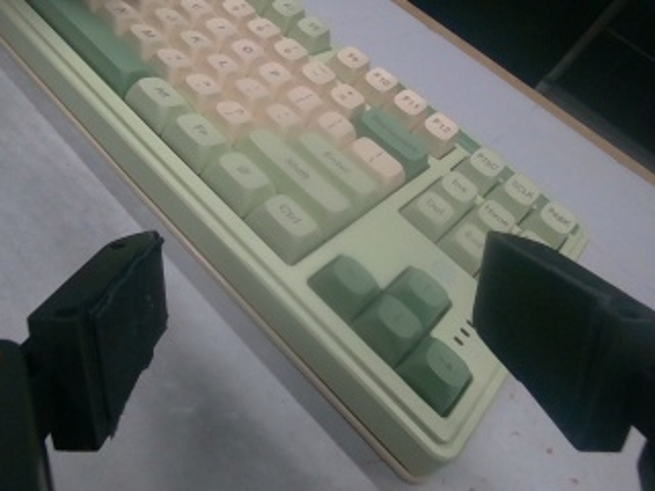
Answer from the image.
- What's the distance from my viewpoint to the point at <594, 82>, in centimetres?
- 144.7 cm.
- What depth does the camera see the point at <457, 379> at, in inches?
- 5.3 in.
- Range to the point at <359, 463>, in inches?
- 5.4 in.
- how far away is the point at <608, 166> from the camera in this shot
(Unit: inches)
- 14.8 in.
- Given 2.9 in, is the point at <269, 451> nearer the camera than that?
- Nope.
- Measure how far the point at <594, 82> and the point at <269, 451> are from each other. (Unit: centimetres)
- 166.0 cm.
